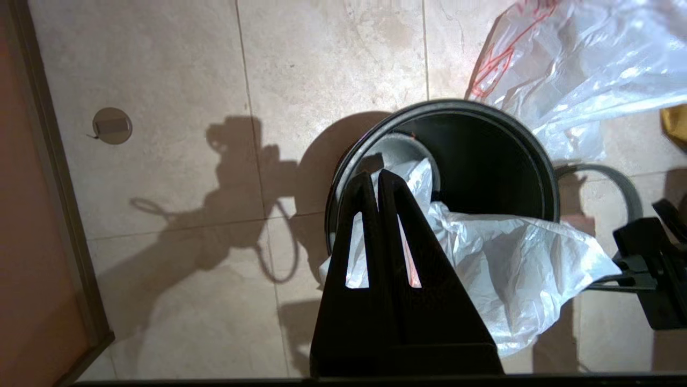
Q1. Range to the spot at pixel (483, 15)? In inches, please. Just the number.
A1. 23.9

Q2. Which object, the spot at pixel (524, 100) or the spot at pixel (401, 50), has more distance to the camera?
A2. spot at pixel (401, 50)

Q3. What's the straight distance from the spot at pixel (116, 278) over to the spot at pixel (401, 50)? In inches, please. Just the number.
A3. 25.5

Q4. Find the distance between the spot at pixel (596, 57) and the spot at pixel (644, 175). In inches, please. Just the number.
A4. 13.8

